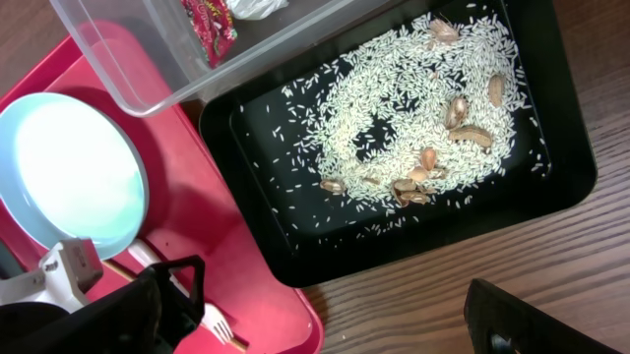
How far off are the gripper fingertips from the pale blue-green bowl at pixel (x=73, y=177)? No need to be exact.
approximately 37cm
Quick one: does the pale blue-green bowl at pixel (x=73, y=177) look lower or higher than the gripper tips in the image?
higher
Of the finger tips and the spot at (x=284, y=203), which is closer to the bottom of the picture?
the finger tips
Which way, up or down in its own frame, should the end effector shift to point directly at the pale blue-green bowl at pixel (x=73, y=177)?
down
